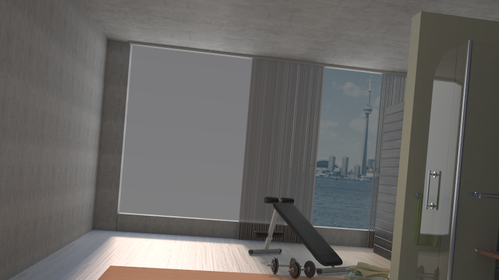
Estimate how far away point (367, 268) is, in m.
5.365
